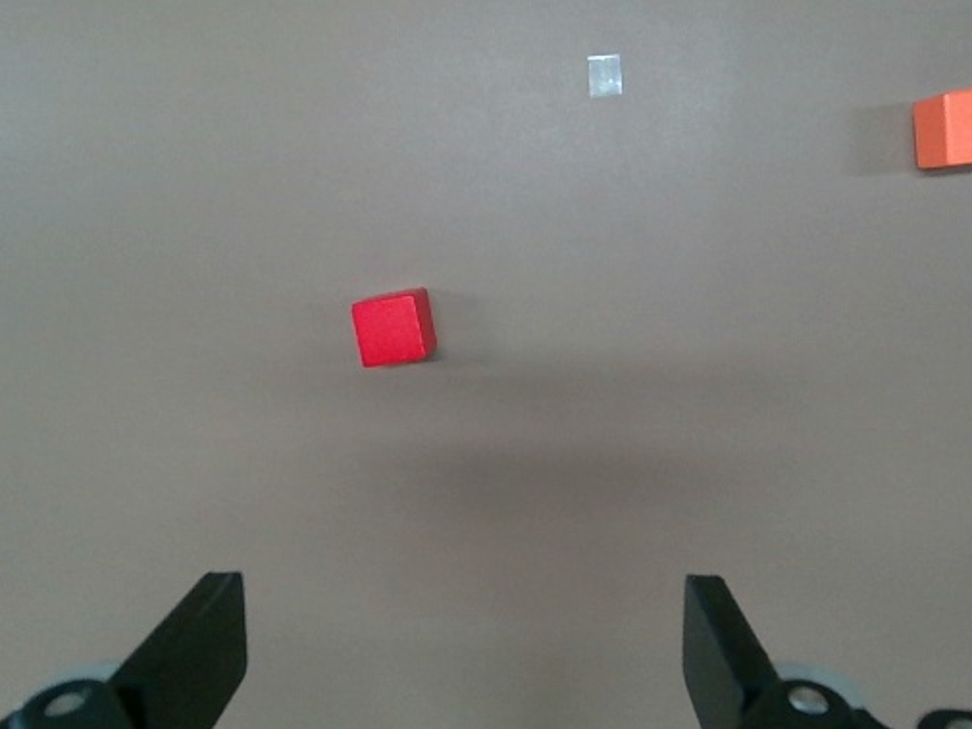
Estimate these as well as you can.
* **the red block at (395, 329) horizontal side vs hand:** Left
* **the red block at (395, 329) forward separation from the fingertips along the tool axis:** 15.4 inches
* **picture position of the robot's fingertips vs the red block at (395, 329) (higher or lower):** Lower
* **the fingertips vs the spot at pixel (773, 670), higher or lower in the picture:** Higher
